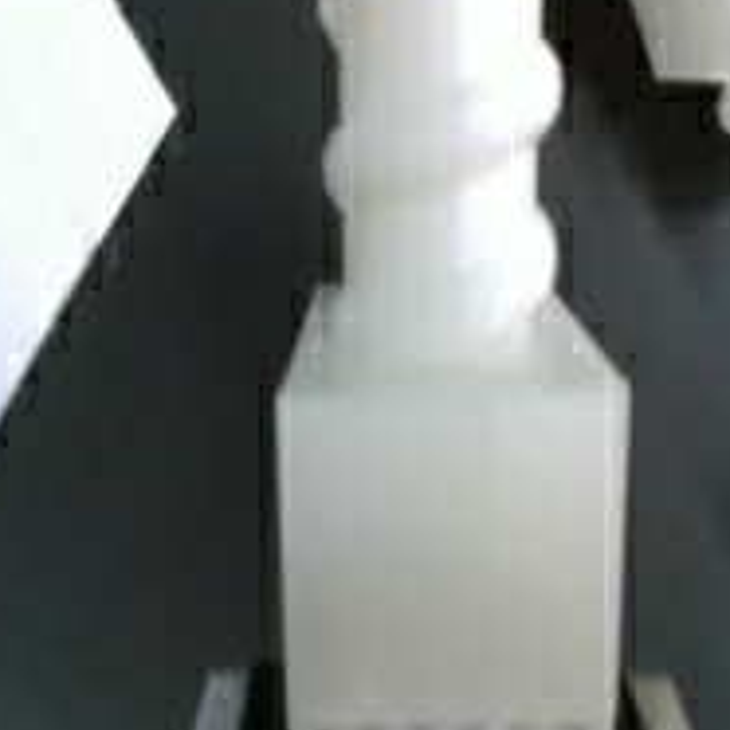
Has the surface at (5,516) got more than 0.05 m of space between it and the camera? yes
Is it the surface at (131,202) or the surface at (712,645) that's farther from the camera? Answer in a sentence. For the surface at (131,202) versus the surface at (712,645), the deeper object is the surface at (712,645).
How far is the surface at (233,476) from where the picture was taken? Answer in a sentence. The surface at (233,476) has a depth from the camera of 0.12 m.
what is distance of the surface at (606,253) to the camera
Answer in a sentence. From the lens, the surface at (606,253) is about 0.12 m away.
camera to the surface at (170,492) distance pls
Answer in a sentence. The range from the camera to the surface at (170,492) is 0.12 m.
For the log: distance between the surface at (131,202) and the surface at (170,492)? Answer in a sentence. The distance of the surface at (131,202) from the surface at (170,492) is about 0.03 m.
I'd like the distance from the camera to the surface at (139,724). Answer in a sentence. Seen from the camera, the surface at (139,724) lies at a depth of 0.13 m.
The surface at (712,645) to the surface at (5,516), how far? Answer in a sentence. The actual distance between the surface at (712,645) and the surface at (5,516) is close to 0.15 m.
